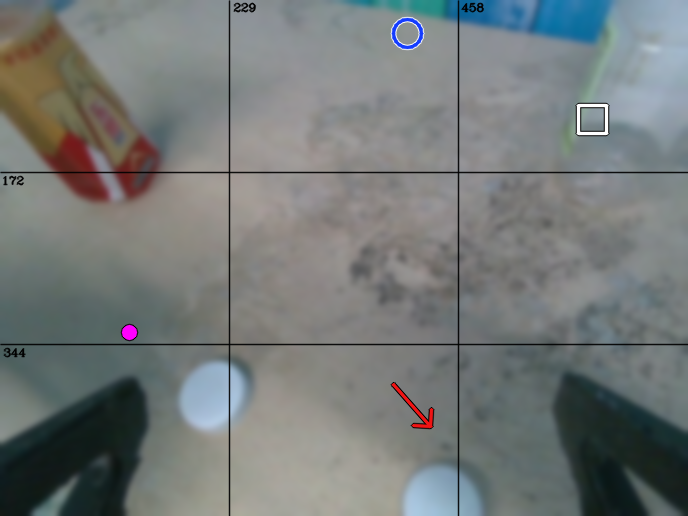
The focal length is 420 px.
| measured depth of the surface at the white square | 25.3cm |
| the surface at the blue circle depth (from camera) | 44.6cm |
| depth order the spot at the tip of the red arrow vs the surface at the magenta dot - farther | the surface at the magenta dot |
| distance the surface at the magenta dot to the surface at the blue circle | 39.4cm |
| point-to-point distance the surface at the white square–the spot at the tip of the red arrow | 20.6cm |
